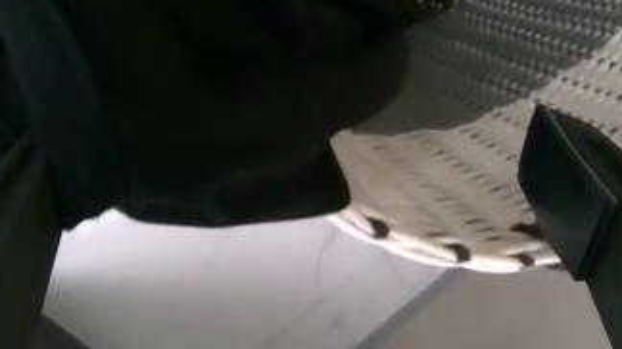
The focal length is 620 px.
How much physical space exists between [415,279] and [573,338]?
247 mm

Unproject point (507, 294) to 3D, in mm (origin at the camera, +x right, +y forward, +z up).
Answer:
(314, 1047, -192)

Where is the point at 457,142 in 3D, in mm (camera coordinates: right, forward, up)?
(90, 397, 20)

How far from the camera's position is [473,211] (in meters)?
0.31

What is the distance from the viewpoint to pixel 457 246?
270 millimetres

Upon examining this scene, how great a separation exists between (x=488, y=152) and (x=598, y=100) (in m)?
0.11

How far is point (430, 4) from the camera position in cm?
59.5

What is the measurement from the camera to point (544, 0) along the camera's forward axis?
0.54 m

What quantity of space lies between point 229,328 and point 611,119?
2.166ft

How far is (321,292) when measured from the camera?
3.218 ft

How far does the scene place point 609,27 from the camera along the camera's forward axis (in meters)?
0.49

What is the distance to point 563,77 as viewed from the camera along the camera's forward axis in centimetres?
46.4

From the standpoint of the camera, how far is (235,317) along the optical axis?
92.1 cm

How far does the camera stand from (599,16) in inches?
19.75

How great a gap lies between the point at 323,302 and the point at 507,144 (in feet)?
2.13

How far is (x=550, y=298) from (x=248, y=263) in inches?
19.22

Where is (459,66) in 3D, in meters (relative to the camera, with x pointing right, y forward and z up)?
(0.118, 0.509, 0.088)
